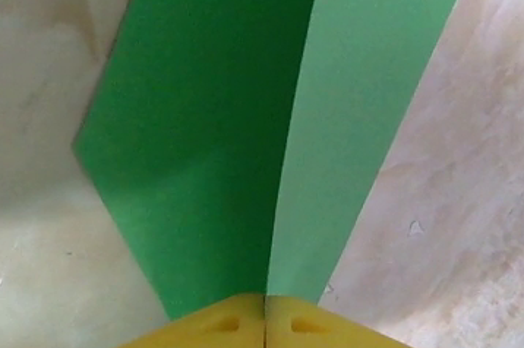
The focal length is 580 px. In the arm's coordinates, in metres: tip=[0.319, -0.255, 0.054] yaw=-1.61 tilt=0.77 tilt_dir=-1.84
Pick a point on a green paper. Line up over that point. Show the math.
Green paper: at (199, 167)
Where the gripper would land: (196, 261)
Gap right in the picture: about 0.004 m
Gap up in the picture: about 0.018 m
Picture right, in the arm's axes = (cos(yaw), sin(yaw)) = (cos(-1.61), sin(-1.61)) = (-0.039, -0.999)
Picture up, in the arm's axes = (-sin(yaw), cos(yaw)) = (0.999, -0.039)
Move = gap right * picture right + gap up * picture up = 0.004 * (-0.039, -0.999) + 0.018 * (0.999, -0.039) = (0.018, -0.005) m
New position = tip + move = (0.319, -0.255) + (0.018, -0.005) = (0.337, -0.260) m
Length of the move = sqrt(0.018^2 + (-0.005)^2) = 0.019 m
Lined up before moving (within 0.02 m)? 0.019 < 0.02, so yes
